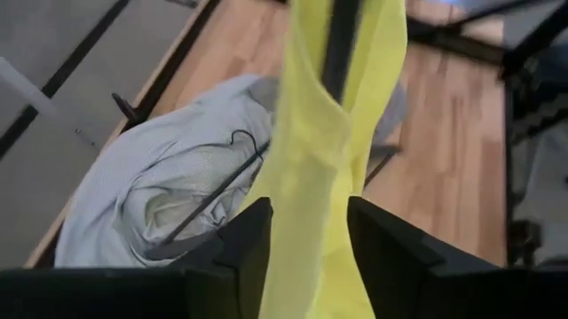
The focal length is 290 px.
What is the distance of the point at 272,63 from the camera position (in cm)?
64.8

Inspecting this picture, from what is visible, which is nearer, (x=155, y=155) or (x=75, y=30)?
(x=155, y=155)

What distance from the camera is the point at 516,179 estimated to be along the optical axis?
0.59 m

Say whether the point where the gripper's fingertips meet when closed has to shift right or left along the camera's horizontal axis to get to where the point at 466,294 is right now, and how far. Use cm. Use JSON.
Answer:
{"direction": "right", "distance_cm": 2.0}

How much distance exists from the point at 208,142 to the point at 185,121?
6.7cm

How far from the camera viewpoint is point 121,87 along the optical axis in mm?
1493

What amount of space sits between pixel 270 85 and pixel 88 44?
1.55 m

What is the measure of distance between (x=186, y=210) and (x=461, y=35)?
775 millimetres

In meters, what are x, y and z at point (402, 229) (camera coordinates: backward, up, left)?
(-0.078, -0.018, -0.031)

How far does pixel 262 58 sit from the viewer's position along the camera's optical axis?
2.138 feet

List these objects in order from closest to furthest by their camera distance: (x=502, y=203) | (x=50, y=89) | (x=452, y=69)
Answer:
(x=502, y=203)
(x=452, y=69)
(x=50, y=89)

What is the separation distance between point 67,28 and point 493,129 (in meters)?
2.08

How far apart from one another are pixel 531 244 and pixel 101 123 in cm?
164.5

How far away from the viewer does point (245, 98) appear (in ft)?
1.91

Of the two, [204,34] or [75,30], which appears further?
[75,30]

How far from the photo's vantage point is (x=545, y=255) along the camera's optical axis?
48.3 cm

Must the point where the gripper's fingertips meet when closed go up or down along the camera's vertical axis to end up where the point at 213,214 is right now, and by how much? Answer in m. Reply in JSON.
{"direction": "down", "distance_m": 0.067}

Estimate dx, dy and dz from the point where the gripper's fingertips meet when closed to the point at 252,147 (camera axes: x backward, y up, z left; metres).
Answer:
(-0.420, 0.047, 0.072)

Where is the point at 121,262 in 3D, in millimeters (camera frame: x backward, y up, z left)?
(-416, -146, 241)

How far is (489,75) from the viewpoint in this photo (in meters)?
0.70

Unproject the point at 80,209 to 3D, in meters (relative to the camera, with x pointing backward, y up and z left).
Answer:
(-0.447, -0.073, 0.323)

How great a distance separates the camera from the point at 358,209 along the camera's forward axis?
0.10 m

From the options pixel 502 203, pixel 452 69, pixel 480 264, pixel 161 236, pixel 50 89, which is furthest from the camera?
pixel 50 89

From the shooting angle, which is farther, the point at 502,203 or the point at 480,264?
the point at 502,203

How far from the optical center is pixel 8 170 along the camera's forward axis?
1.27m

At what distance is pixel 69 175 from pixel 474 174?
1537mm

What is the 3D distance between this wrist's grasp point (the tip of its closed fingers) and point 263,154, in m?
0.42
